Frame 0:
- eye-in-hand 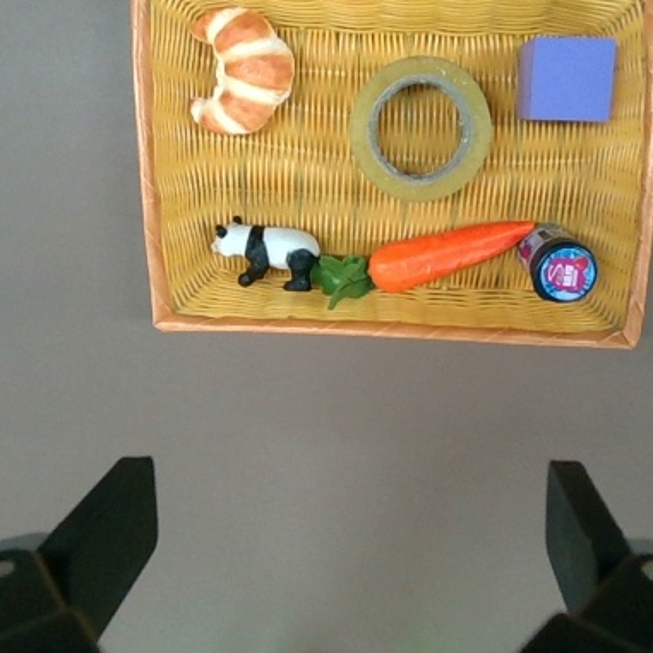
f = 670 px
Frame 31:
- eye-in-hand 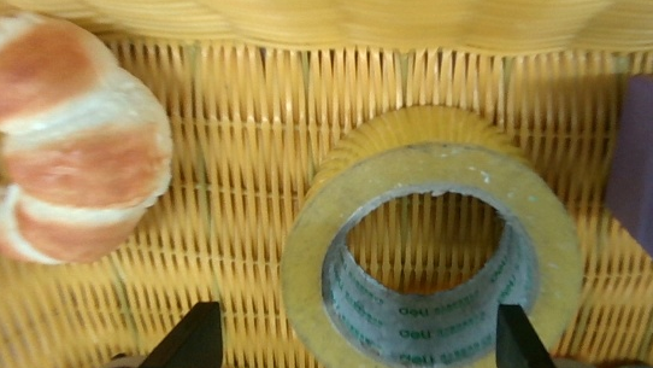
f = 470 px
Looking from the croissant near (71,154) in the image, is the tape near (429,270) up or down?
down
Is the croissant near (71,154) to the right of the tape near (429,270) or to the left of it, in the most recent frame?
left
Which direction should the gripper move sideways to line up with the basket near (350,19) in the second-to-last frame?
left
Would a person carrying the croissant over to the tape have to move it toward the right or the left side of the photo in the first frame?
right
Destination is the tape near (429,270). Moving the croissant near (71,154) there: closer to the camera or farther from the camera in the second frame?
farther
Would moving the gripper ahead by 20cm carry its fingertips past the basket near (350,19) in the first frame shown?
no
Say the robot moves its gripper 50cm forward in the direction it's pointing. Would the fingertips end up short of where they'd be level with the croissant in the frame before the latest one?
no
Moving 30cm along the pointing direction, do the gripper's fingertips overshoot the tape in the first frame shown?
no
